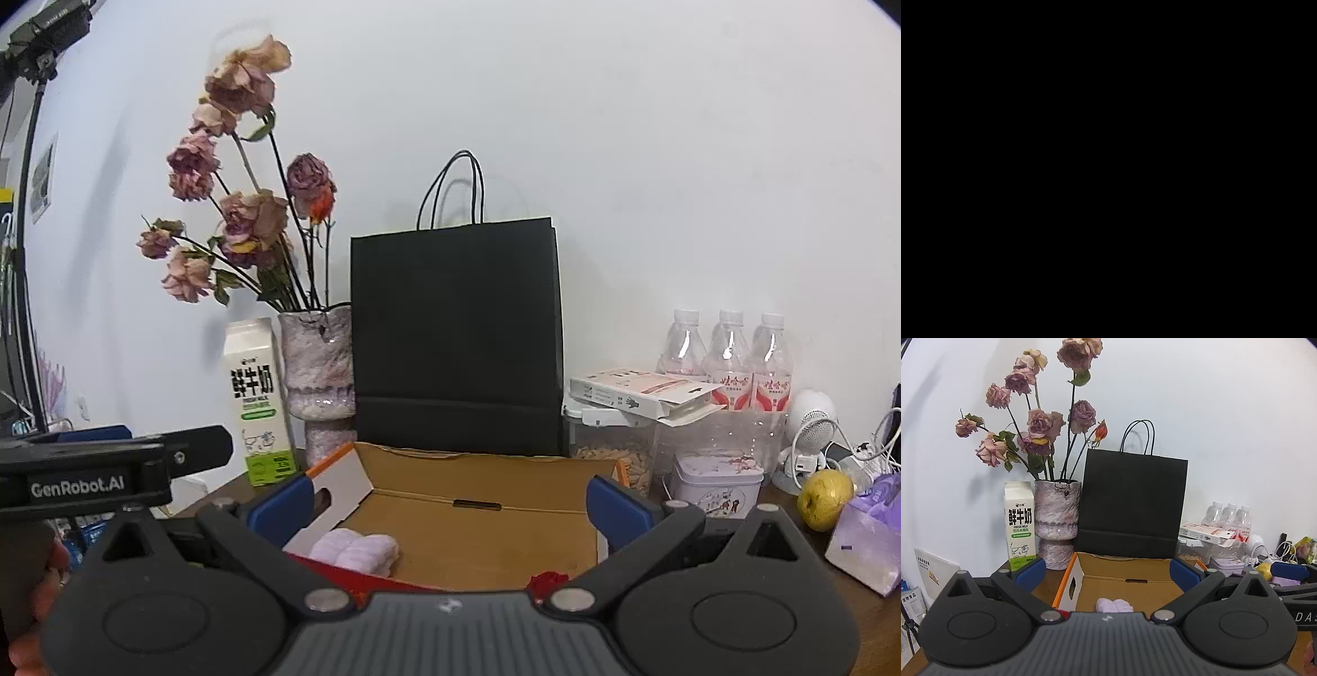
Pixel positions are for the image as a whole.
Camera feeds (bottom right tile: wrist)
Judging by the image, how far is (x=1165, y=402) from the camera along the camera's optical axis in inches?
20.23

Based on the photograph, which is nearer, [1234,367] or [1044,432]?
[1044,432]

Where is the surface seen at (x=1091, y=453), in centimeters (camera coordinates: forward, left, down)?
(45.2, 4.1, -14.1)

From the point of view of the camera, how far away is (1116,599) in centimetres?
40.5

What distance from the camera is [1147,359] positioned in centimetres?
48.2

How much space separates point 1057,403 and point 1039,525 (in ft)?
1.241

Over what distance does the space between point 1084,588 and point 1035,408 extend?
0.550 meters

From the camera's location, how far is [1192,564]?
472 millimetres

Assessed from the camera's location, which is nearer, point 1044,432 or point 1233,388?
point 1044,432

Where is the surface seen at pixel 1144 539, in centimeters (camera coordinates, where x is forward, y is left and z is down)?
(47.3, -9.2, 7.0)

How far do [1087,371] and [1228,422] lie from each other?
1.654ft

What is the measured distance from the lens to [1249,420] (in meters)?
0.502

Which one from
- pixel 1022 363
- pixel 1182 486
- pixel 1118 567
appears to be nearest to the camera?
pixel 1022 363

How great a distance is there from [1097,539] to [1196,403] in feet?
1.708

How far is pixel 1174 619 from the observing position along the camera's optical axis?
0.057 m

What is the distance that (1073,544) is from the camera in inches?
20.03

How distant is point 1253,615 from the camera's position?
0.153 feet
